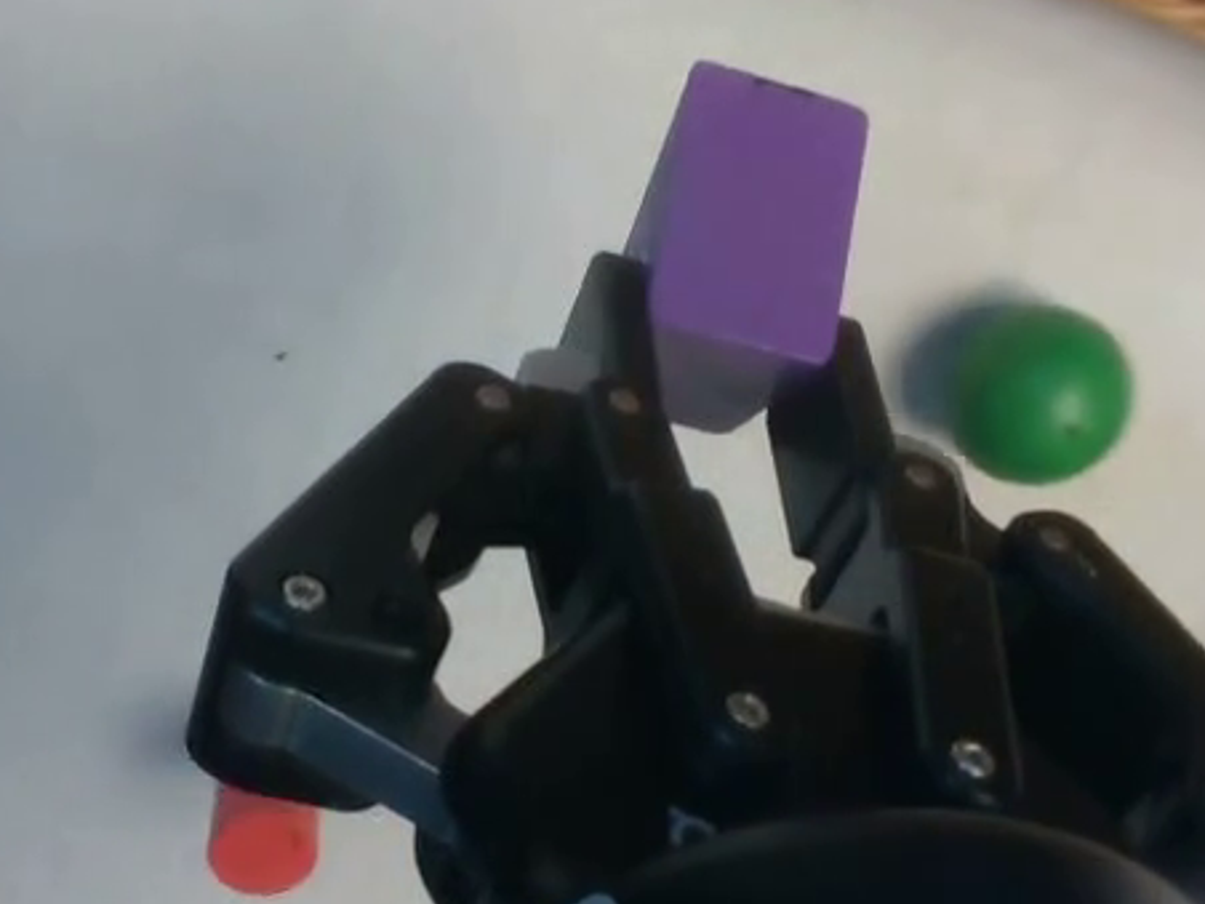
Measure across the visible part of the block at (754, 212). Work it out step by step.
Physical span ≈ 4.7 cm
Edges: (690, 426), (791, 89)
Apparent span = √((791 − 690)² + (426 − 89)²) = 352 px
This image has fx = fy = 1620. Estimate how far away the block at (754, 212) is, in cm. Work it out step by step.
Distance from the camera = focal length × physical span / apparent span = 1620 × 4.7 / 352 = 21.6 cm
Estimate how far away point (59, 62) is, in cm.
35.7
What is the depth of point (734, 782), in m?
0.137
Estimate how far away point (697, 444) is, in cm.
42.0
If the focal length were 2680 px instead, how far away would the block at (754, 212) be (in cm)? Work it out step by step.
Distance from the camera = focal length × physical span / apparent span = 2680 × 4.7 / 352 = 35.8 cm
